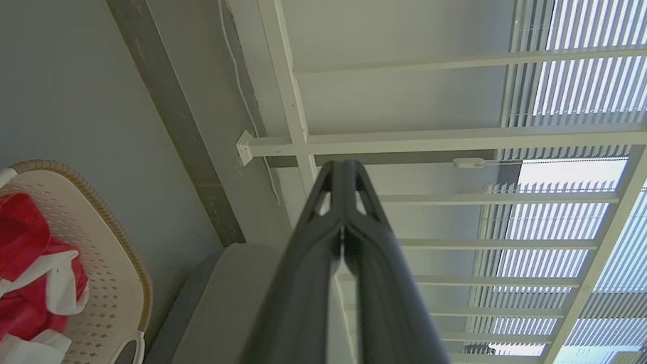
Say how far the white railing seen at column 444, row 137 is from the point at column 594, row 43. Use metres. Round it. ~0.41 meters
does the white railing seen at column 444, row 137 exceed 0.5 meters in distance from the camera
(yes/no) Yes
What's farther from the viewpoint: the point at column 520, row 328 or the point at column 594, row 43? The point at column 520, row 328
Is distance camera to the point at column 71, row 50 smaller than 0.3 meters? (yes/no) No
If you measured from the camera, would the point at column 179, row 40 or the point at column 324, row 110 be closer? The point at column 179, row 40
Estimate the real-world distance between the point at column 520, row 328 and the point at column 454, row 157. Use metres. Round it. ~1.06 meters
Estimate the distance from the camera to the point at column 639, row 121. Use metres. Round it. ~0.81 meters
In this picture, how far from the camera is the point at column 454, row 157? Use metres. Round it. ~1.05 meters
